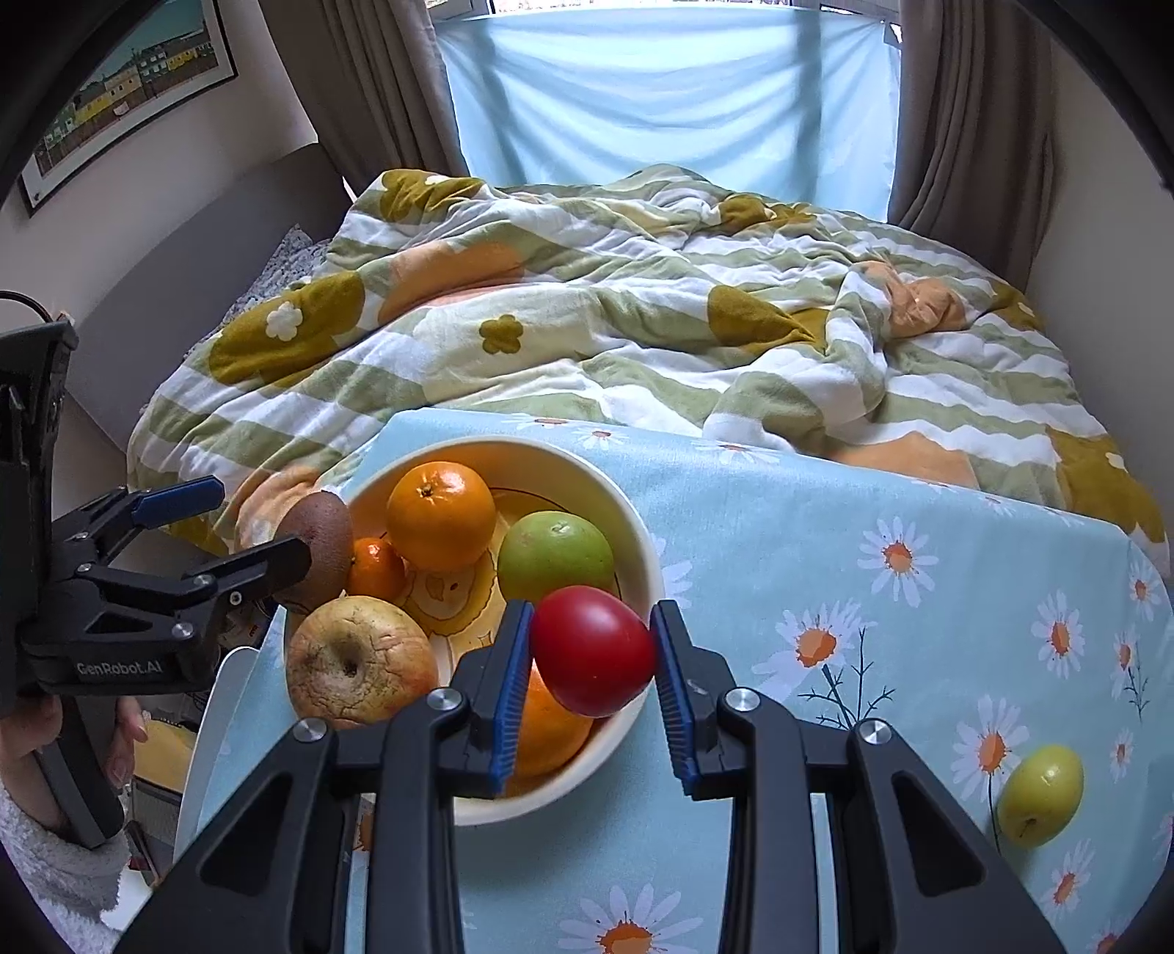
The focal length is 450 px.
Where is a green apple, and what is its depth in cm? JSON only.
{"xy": [548, 551], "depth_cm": 18.3}
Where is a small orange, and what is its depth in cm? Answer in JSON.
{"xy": [442, 511], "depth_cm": 20.3}
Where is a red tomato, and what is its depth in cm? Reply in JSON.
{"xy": [593, 650], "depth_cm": 9.9}
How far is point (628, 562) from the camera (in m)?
0.20
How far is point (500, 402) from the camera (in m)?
0.57
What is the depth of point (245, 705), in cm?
19.6
